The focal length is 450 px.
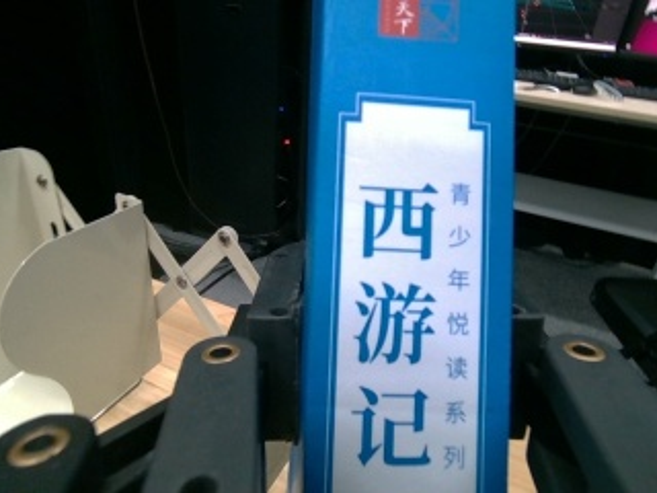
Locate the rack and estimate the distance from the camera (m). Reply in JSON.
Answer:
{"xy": [74, 309], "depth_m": 0.256}

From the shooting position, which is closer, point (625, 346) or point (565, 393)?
point (565, 393)

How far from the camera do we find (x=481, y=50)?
67 mm

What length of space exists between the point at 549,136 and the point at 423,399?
181.3 cm

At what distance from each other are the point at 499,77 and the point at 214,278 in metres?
1.600

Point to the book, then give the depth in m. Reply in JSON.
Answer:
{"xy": [409, 255], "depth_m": 0.067}

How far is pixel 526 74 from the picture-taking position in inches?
55.35

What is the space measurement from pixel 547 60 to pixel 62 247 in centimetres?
168.7

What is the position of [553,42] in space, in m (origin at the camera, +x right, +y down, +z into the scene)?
(0.769, -0.699, 1.503)

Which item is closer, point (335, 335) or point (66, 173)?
point (335, 335)

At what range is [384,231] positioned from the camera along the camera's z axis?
67 mm

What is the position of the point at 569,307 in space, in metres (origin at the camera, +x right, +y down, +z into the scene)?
(0.863, 0.217, 1.576)

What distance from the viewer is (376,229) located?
66 mm

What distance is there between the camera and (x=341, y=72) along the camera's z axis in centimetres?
6.6

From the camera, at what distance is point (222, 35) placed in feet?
4.591

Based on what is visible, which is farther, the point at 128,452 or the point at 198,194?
the point at 198,194

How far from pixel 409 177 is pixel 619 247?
7.005 feet

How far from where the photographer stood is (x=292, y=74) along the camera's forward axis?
60.48 inches

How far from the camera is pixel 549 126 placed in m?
1.617
